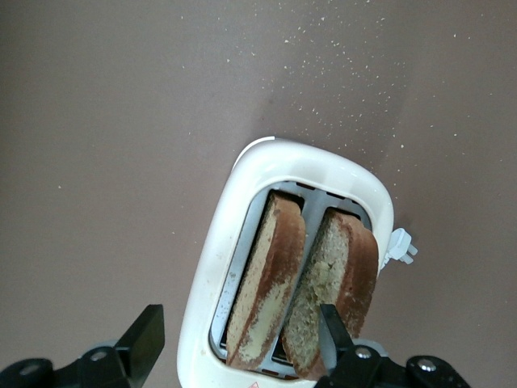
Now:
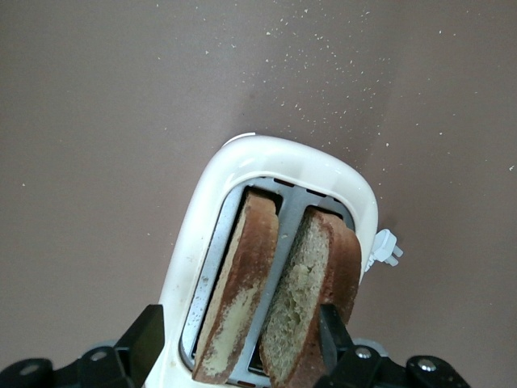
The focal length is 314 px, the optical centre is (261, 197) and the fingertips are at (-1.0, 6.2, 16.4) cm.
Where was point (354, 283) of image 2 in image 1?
[372, 278]
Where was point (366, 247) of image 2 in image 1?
[382, 246]
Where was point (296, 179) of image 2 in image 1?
[317, 183]
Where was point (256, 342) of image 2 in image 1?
[279, 333]
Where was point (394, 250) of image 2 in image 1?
[409, 249]
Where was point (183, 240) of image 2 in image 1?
[213, 239]
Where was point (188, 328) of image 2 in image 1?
[217, 320]
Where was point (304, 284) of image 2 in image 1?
[325, 279]
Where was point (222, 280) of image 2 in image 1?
[253, 276]
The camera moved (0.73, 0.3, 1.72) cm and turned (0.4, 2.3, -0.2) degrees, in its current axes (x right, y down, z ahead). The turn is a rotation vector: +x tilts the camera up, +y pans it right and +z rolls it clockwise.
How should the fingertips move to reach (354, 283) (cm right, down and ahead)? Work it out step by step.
In image 1: (372, 278)
Lens distortion: small
Without the rotation = (372, 278) rotated by (-0.4, -2.3, 0.2) degrees = (358, 280)
Disparity in x = 358 - 354 = 4 px, too small to triangulate
Estimated depth ~ 15.1 cm
Right of the camera = (x - centre x) * depth / focal length = (354 - 261) * 15.1 / 314 = 4.5 cm
Down from the camera = (y - centre y) * depth / focal length = (283 - 197) * 15.1 / 314 = 4.1 cm
Offset = (right, down, depth) - fingertips = (4.5, 4.1, 15.1) - (-1.0, 6.2, 16.4) = (5.5, -2.1, -1.3) cm
If I closed now, would that point be between the fingertips? no
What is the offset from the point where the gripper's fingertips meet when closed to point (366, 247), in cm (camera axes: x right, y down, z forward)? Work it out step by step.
In image 1: (382, 246)
Lens distortion: small
Without the rotation = (382, 246) rotated by (-0.4, -2.3, 0.2) degrees = (368, 248)
Disparity in x = 368 - 366 = 2 px, too small to triangulate
Estimated depth ~ 20.4 cm
Right of the camera = (x - centre x) * depth / focal length = (366 - 261) * 20.4 / 314 = 6.8 cm
Down from the camera = (y - centre y) * depth / focal length = (247 - 197) * 20.4 / 314 = 3.2 cm
Offset = (right, down, depth) - fingertips = (6.8, 3.2, 20.4) - (-1.0, 6.2, 16.4) = (7.8, -3.0, 4.0) cm
If I closed now, would that point be between the fingertips? no
